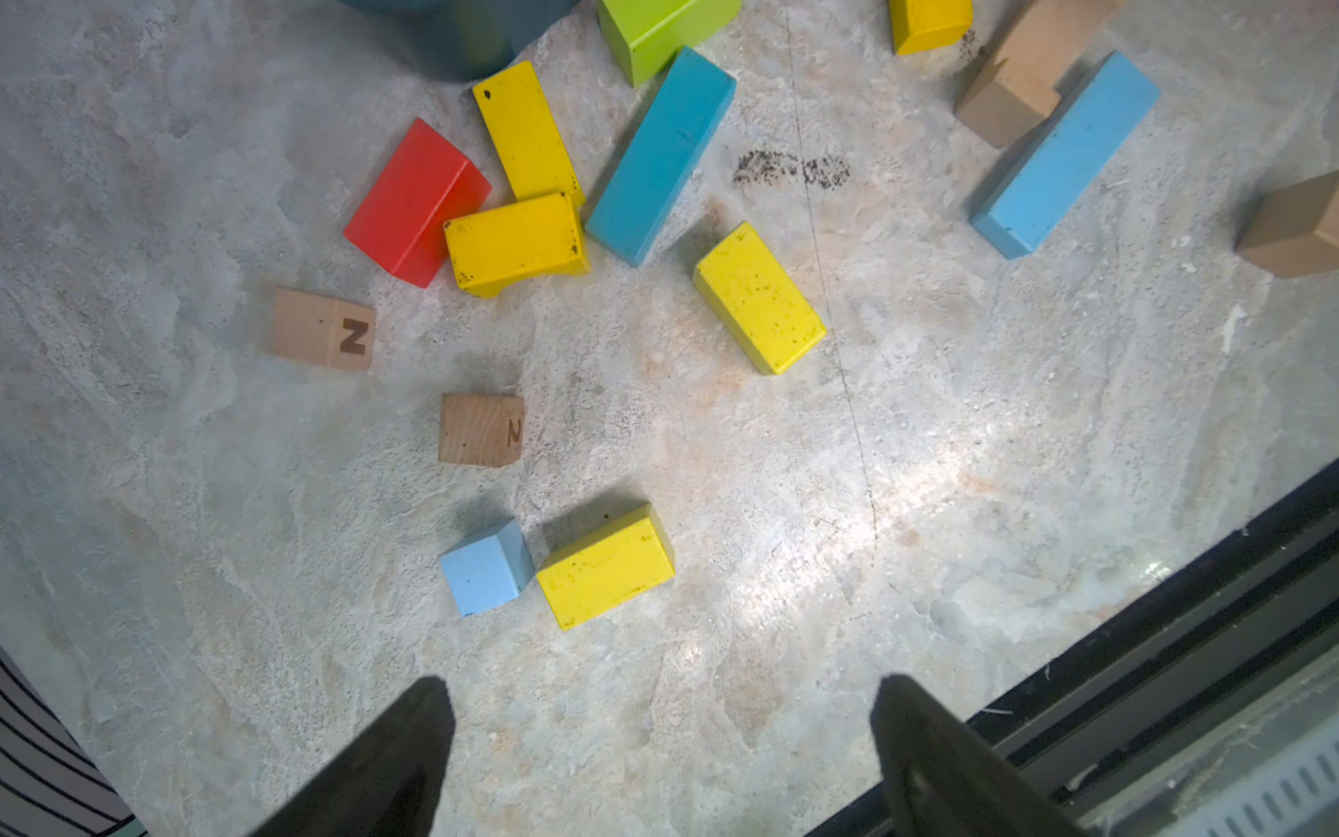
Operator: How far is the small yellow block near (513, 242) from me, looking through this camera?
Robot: Approx. 20.5 cm
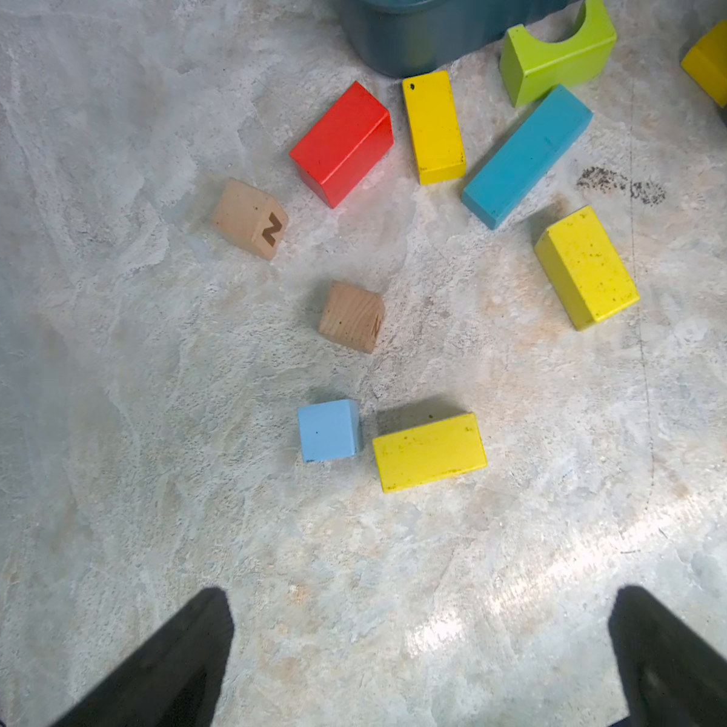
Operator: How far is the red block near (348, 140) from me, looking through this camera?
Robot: Approx. 23.7 cm
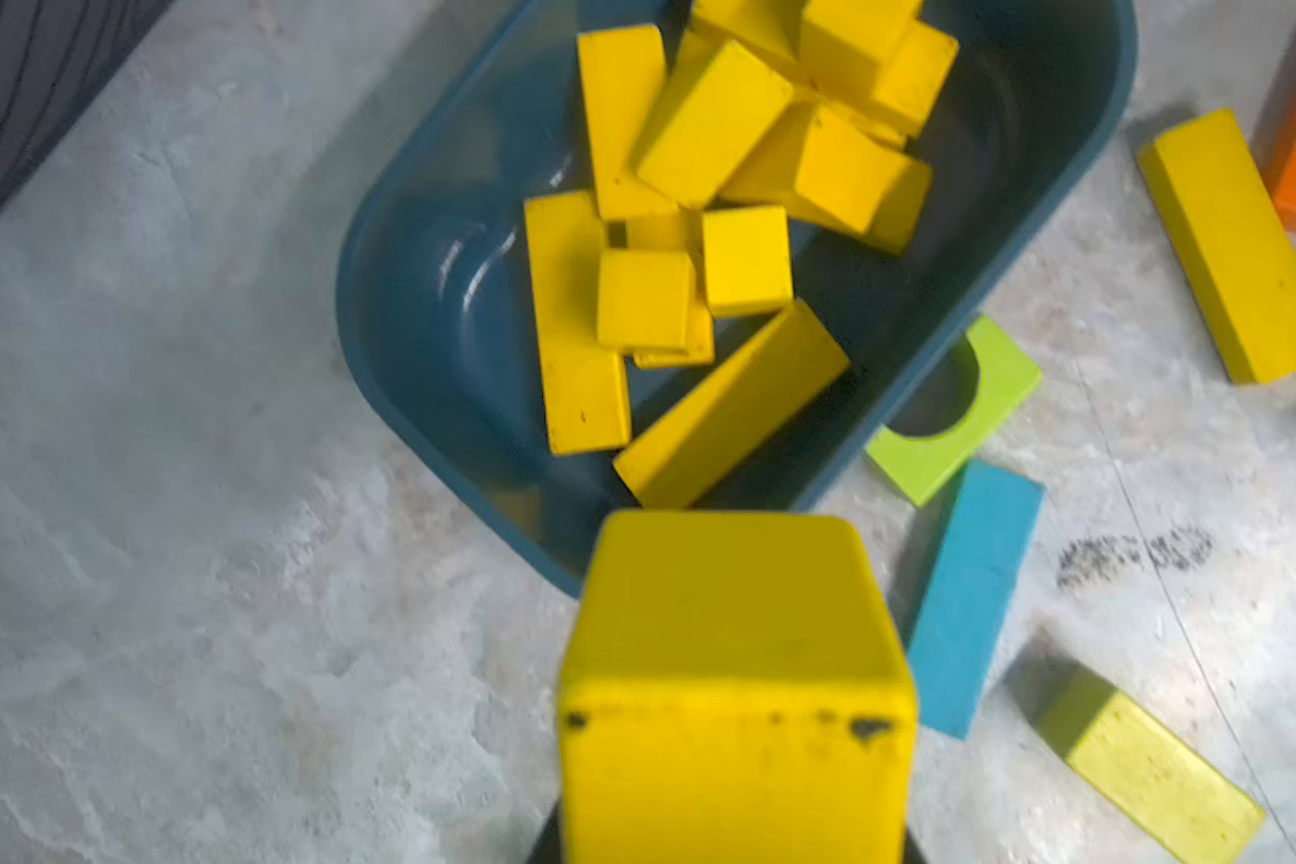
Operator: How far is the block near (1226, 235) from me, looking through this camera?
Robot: Approx. 25.7 cm
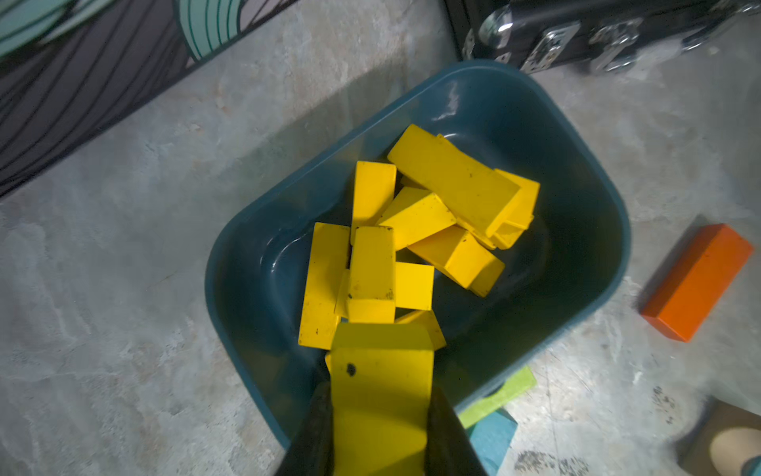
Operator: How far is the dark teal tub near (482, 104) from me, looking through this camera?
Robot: Approx. 19.4 cm
